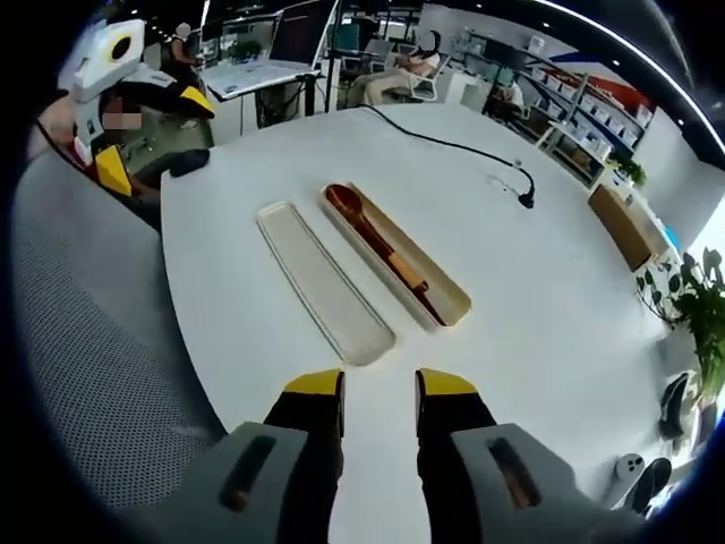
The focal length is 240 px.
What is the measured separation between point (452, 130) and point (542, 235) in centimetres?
42.4

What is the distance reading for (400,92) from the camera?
6.497ft

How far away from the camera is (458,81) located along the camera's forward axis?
8.849 ft

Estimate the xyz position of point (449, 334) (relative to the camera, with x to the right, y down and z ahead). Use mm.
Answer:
(78, 74, 237)

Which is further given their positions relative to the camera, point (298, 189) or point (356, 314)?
point (298, 189)

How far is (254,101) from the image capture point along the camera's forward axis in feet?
4.94

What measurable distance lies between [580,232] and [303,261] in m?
0.60

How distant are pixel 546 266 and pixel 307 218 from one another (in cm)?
37.8

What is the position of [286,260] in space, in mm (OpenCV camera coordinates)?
(-103, -5, 264)

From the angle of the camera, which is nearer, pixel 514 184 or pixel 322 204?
pixel 322 204

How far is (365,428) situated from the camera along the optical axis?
0.17 metres

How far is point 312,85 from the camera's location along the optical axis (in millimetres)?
623

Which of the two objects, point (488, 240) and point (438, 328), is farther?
point (488, 240)

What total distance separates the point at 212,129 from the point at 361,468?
7.774ft

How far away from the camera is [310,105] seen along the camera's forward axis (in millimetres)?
691

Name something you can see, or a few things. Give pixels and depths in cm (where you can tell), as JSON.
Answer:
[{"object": "cardboard box", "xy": [629, 221]}, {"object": "tan open cutlery case", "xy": [444, 297], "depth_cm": 24.3}, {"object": "grey mesh chair", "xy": [90, 340]}, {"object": "white table", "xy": [531, 306], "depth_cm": 27.2}, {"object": "black cable", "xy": [454, 145]}, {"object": "wooden spoon", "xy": [377, 236], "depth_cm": 28.2}]

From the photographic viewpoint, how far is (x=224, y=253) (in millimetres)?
256

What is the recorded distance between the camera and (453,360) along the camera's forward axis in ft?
0.72
